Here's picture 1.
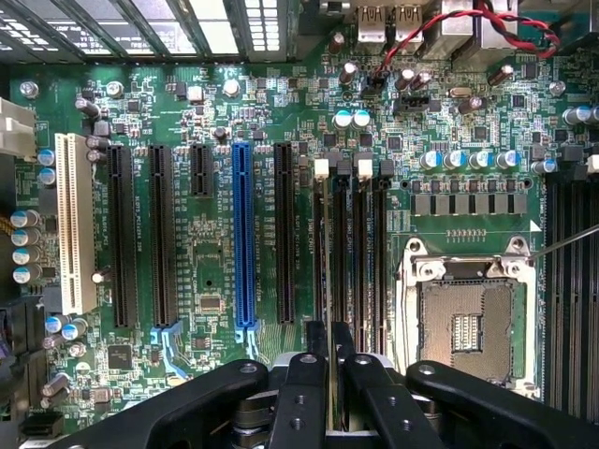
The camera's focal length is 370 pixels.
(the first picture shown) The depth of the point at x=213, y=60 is 7.3 in.
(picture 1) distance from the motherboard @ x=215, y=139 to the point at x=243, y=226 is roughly 1.9 in
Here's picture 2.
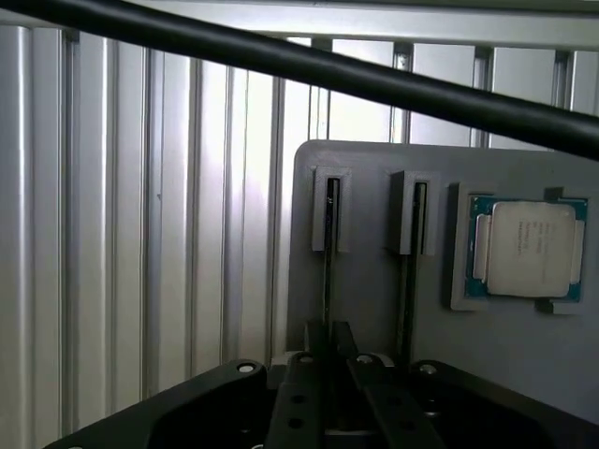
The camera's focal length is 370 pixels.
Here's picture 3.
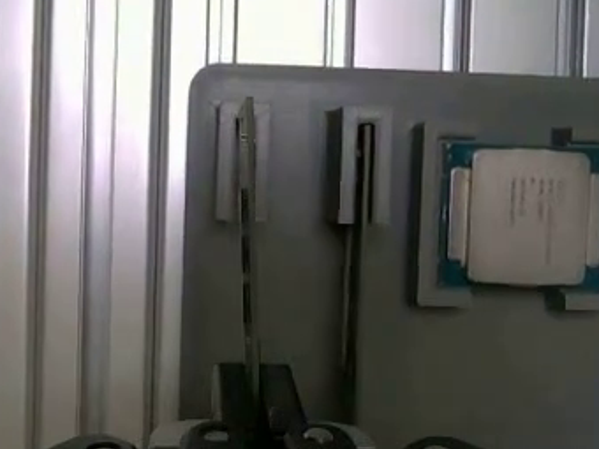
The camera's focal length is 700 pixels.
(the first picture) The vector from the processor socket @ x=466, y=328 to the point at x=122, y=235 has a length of 7.3 in.
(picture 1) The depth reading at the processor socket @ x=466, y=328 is 7.7 in.
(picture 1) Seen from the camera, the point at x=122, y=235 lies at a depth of 7.2 in.
